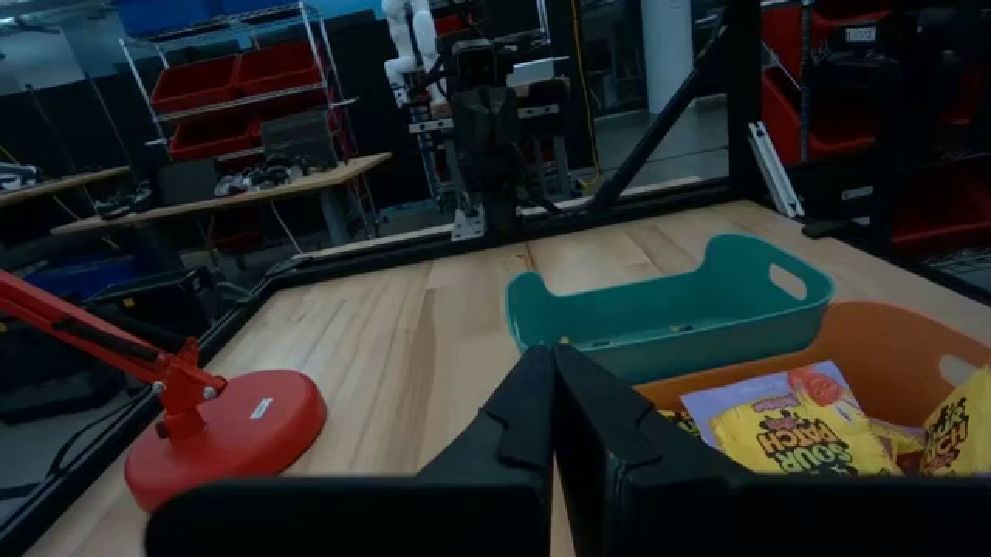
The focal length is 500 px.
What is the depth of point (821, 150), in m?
1.525
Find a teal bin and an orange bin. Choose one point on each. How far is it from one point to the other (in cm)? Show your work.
Teal bin: at (737, 331), depth ≈ 29.3 cm
Orange bin: at (889, 347), depth ≈ 27.4 cm
Difference across the image ≈ 7.6 cm
Depth difference = 29.3 - 27.4 = 1.9 cm
Total distance = √(difference across the image² + depth difference²) = √(7.6² + 1.9²) = 7.8 cm
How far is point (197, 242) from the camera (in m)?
3.517
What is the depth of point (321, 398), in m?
0.435
